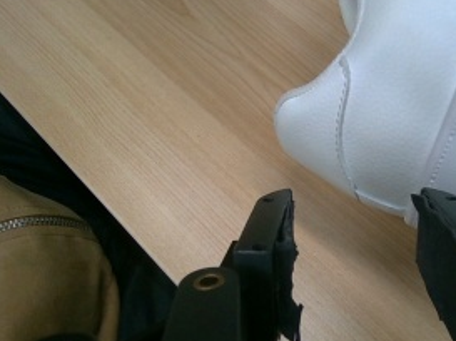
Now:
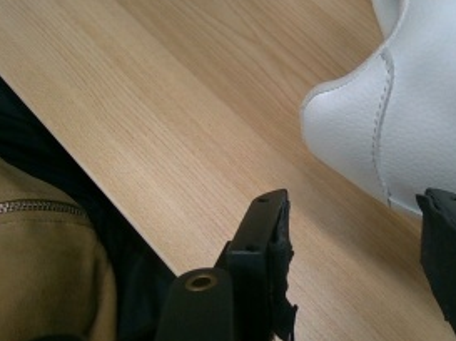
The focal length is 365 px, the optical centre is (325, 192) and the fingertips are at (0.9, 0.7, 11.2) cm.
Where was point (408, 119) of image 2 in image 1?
[365, 117]
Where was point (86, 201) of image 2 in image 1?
[90, 218]
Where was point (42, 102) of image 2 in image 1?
[44, 121]
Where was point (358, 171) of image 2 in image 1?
[327, 168]
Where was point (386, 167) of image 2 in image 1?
[350, 162]
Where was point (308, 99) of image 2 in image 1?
[279, 104]
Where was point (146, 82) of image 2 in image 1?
[139, 99]
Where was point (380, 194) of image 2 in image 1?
[347, 188]
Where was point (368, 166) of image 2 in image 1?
[334, 162]
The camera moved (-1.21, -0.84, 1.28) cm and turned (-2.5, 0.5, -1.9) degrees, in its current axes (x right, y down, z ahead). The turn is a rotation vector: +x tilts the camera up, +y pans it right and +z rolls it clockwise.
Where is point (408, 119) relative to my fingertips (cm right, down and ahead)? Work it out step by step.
Same point in image 1: (365, 117)
Lens distortion: small
Corrected for the turn = (365, 117) rotated by (2.5, -0.5, 1.9) degrees = (365, 102)
Disparity in x = 365 - 408 = -43 px
Pixels from centre = 365 - 325 = 40 px
Depth = (focal length × move right - pixels from centre × move ahead) / disparity = (365 × (-1.21) - 40 × 1.28) / (-43) = (-441.65 - 51.2) / (-43) = -492.85 / (-43) = 11.5 cm
Right of the camera = (x - centre x) × depth / focal length = (408 - 325) × 11.5 / 365 = 2.6 cm
Down from the camera = (y - centre y) × depth / focal length = (119 - 192) × 11.5 / 365 = -2.3 cm
Offset = (right, down, depth) - fingertips = (2.6, -2.3, 11.5) - (0.9, 0.7, 11.2) = (1.7, -3.0, 0.3) cm
Between the fingers? no
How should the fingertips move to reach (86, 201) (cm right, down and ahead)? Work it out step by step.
Same point in image 1: (90, 218)
Lens distortion: small
Corrected for the turn = (90, 218) rotated by (2.5, -0.5, 1.9) degrees = (85, 194)
Disparity in y = 194 - 201 = -7 px, too small to triangulate
Estimated depth ≈ 28.1 cm
Right of the camera ≈ -18.6 cm
Down from the camera ≈ 0.7 cm
Offset = (right, down, depth) - fingertips = (-18.6, 0.7, 28.1) - (0.9, 0.7, 11.2) = (-19.5, 0.0, 16.9) cm
Between the fingers? no
